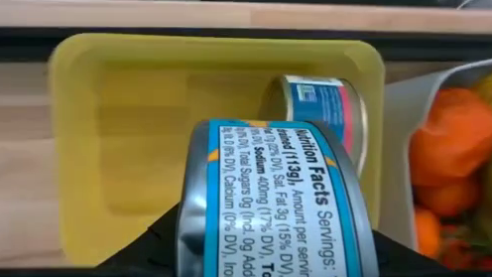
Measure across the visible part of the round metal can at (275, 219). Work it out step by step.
True size ≈ 3.7 cm
Edge pixels: (180, 219), (367, 219)
Size in pixels = 367 - 180 = 187 px
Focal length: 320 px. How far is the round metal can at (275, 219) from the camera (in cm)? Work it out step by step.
Depth = focal length * true size / size in pixels = 320 * 3.7 / 187 = 6.3 cm
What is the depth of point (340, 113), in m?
0.172
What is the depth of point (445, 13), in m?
0.263
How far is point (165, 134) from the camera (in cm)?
23.9
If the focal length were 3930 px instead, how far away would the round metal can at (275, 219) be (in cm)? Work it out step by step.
Depth = focal length * true size / size in pixels = 3930 * 3.7 / 187 = 77.8 cm
